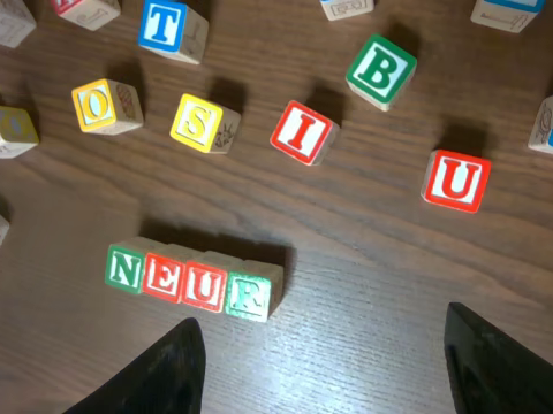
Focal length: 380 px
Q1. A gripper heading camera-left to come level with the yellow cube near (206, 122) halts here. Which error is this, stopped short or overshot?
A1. stopped short

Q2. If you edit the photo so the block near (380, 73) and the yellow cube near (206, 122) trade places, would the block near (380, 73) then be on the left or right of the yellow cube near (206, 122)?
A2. left

